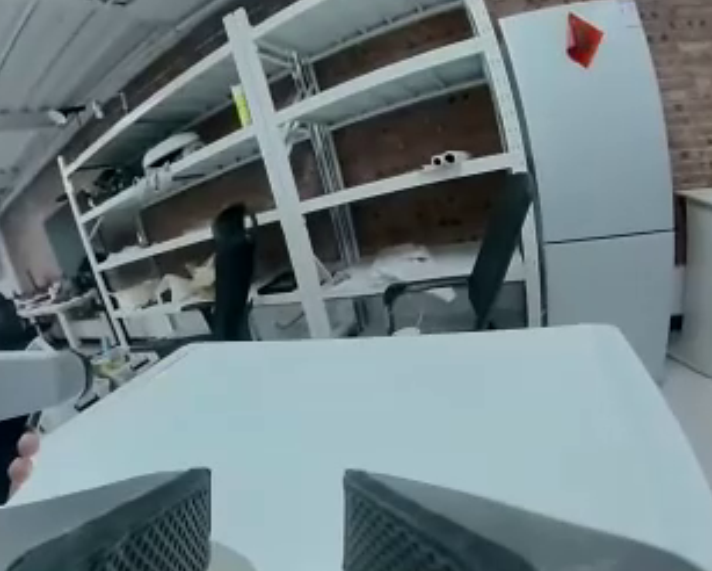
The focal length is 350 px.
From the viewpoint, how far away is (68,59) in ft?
6.966

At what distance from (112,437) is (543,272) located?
4.998ft

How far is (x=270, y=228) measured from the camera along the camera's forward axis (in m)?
2.485

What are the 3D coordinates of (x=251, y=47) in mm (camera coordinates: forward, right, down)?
(1419, -434, -1127)

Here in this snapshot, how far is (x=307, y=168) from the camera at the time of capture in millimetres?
2197

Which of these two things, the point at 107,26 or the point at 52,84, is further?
the point at 52,84

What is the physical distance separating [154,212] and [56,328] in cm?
354.4

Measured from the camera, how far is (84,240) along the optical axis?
7.805 feet

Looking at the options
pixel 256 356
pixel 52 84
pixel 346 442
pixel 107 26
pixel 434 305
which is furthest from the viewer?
pixel 52 84

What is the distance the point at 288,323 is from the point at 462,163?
173.6cm

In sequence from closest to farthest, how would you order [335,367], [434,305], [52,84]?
[335,367] < [434,305] < [52,84]

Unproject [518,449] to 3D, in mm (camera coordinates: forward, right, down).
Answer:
(319, 161, 153)

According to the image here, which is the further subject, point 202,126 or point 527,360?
point 202,126

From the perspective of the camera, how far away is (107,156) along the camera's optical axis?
2.200 m

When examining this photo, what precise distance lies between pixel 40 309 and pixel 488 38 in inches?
211.68

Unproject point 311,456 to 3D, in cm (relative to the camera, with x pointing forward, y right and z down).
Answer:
(35.6, -4.2, 18.5)

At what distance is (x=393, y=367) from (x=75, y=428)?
0.537 meters

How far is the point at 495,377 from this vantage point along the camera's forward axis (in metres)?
0.434

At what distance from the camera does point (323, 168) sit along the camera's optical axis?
2087 mm

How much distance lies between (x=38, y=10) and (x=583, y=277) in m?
3.531

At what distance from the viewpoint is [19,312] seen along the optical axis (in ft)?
12.068

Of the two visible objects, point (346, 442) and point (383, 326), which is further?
point (383, 326)

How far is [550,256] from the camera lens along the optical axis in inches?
53.80
